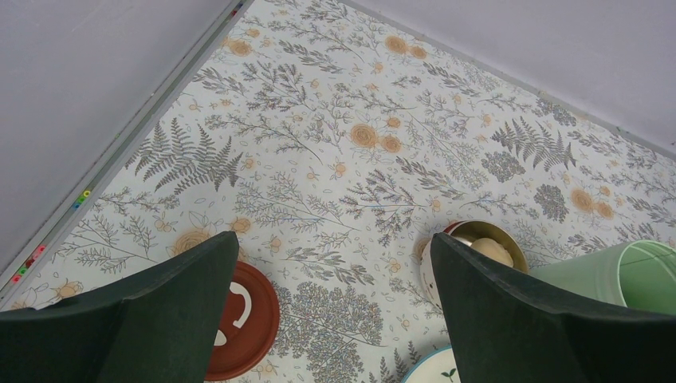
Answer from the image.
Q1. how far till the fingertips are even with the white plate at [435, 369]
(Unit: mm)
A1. 11 mm.

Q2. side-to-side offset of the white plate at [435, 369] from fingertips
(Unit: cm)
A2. Right 10.5 cm.

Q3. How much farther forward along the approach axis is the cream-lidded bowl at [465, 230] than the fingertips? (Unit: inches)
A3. 5.8 in.

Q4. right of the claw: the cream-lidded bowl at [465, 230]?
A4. Yes.

